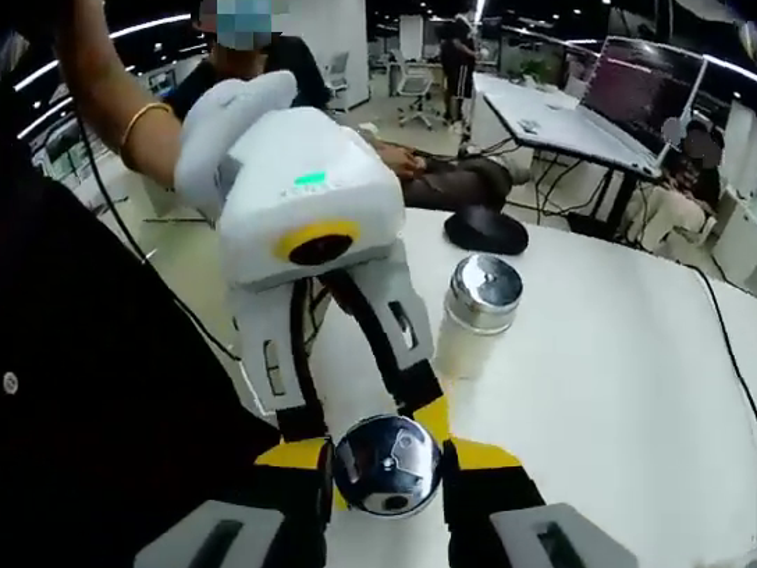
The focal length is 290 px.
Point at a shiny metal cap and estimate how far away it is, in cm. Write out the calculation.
Pixel: (484, 283)
Endpoints: (451, 281), (517, 305)
Size in pixels = √((517 − 451)² + (305 − 281)²) = 70 px
Physical size ≈ 4.0 cm
Distance from the camera = focal length × physical size / size in pixels = 290 × 4.0 / 70 = 16.6 cm
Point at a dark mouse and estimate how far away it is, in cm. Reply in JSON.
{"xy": [476, 227], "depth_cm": 31.1}
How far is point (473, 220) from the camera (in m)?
0.316
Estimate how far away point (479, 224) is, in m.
0.312
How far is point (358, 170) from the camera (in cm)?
7.8
